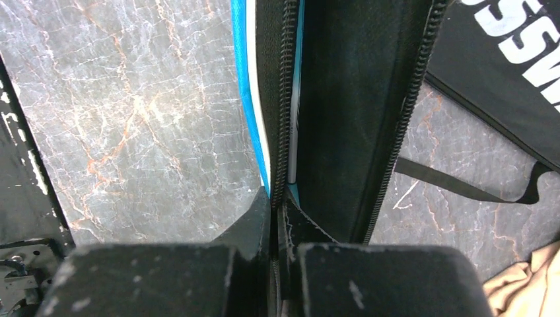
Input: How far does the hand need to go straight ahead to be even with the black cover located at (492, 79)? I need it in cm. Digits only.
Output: 16.7
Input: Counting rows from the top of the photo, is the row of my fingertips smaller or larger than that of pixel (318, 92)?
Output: larger
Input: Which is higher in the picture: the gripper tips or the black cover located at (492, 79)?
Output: the black cover located at (492, 79)
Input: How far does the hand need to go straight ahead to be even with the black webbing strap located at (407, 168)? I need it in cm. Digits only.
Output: 12.1
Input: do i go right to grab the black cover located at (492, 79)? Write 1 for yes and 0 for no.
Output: 1
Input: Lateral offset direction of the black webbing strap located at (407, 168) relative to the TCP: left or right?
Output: right
